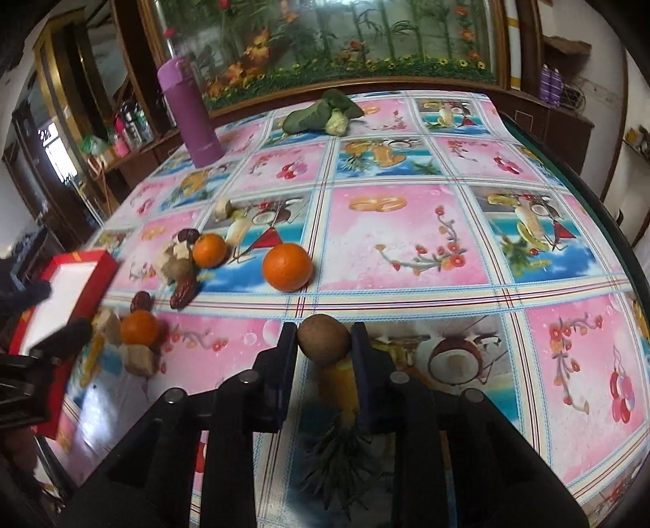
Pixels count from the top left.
Q1. What is the 3D position of the tall purple bottle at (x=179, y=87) relative to the camera, given as x, y, z in mm with axes x right, y down, z forward?
A1. -239, -303, 285

Q2. Identify the kiwi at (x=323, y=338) and give its position relative to the camera as x, y, z in mm, using the axes x right, y down, z forward.
A2. 1, 31, 109

